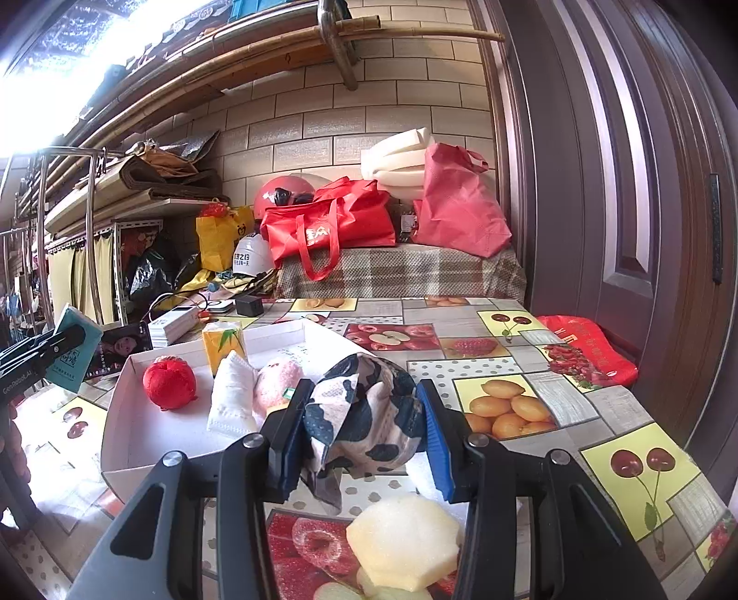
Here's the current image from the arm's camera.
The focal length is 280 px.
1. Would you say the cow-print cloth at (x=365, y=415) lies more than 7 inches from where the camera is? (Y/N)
N
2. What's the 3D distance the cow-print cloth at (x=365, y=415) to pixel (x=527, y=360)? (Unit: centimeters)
Somewhere around 36.3 centimeters.
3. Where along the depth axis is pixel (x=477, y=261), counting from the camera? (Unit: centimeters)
Approximately 71.6 centimeters.
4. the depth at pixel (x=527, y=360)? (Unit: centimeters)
Roughly 36.7 centimeters.
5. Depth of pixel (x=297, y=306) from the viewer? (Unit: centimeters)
It's about 67.6 centimeters away.
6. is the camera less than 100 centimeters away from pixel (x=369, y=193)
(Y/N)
Y
